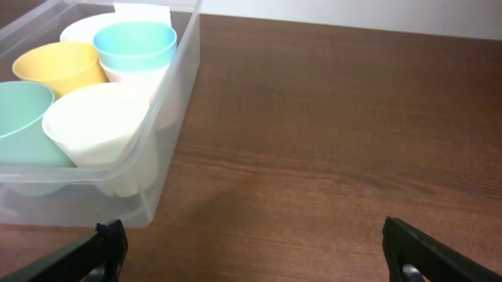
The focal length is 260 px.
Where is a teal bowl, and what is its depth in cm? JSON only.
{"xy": [135, 44], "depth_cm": 26.6}
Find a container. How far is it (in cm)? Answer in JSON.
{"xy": [72, 203], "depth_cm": 19.5}
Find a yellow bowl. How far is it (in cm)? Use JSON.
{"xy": [60, 65], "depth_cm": 27.1}
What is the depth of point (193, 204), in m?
0.248
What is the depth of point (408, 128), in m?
0.339
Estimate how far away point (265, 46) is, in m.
0.478
